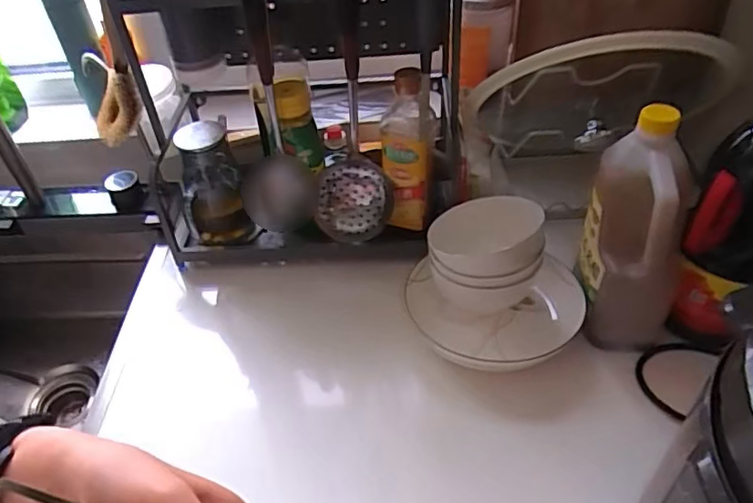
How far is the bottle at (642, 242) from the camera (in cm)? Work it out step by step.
Endpoints: (660, 102), (610, 350)
Real size: about 27.1 cm
Apparent size = sqrt((660 - 610)^2 + (350 - 102)^2) = 253 px
Focal length: about 580 px
Depth = focal length * real size / apparent size = 580 * 27.1 / 253 = 62.1 cm
